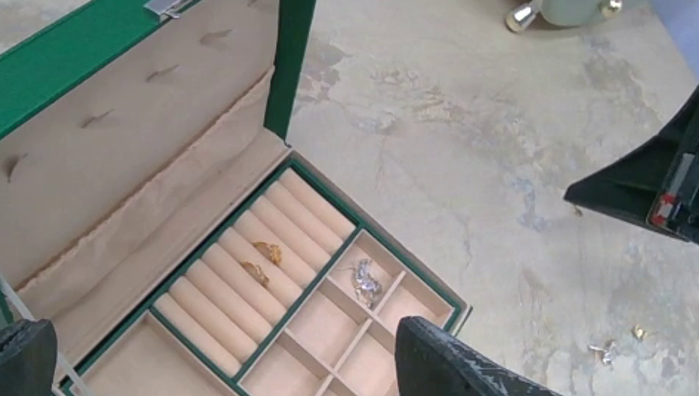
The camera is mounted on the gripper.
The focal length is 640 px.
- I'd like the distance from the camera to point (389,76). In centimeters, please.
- 60.5cm
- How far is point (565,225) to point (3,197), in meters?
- 0.505m
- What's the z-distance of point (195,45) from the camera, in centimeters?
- 29.9cm
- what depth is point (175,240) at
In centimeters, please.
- 36.9cm
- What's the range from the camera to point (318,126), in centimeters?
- 53.9cm
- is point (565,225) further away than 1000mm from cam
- no
